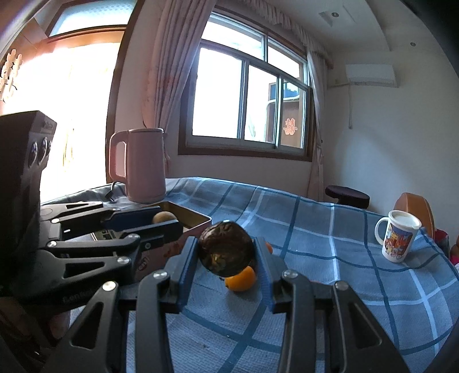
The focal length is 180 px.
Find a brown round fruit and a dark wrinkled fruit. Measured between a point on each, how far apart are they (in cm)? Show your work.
Brown round fruit: pixel (163, 217), depth ≈ 14.8 cm
Dark wrinkled fruit: pixel (227, 250), depth ≈ 10.7 cm
Offset in the image plane ≈ 5.8 cm
Depth offset = 14.8 − 10.7 = 4.1 cm
Total distance = √(offset in the image plane² + depth offset²) = √(5.8² + 4.1²) = 7.1 cm
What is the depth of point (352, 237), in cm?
34.1
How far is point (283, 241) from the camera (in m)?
0.344
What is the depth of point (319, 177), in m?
2.222
